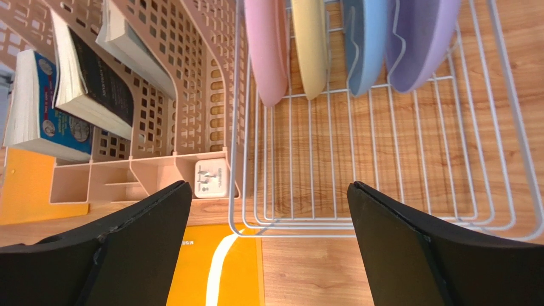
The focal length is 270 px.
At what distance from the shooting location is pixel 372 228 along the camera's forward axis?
11.3 cm

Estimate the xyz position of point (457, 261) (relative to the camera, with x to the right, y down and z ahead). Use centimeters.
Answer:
(4.2, 2.4, 6.1)

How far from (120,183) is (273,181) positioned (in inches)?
9.96

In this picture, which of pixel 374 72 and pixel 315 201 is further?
pixel 315 201

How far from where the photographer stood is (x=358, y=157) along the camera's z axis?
1.336ft

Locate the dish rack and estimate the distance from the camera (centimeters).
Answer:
[398,226], 8.9 centimeters

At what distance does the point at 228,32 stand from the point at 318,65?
0.617 ft

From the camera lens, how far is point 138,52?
1.169 feet

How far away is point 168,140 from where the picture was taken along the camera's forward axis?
19.84 inches

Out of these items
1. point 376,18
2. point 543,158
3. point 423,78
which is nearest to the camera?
point 376,18

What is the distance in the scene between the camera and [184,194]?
0.139 meters

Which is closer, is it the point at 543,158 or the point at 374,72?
the point at 374,72

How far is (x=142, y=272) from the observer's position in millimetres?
94

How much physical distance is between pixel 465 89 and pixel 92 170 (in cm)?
57.6

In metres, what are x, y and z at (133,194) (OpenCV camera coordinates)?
(-0.246, 0.077, 0.496)

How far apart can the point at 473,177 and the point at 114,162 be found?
51.8 centimetres

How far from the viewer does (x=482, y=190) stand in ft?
1.160

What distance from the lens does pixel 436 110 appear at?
387mm
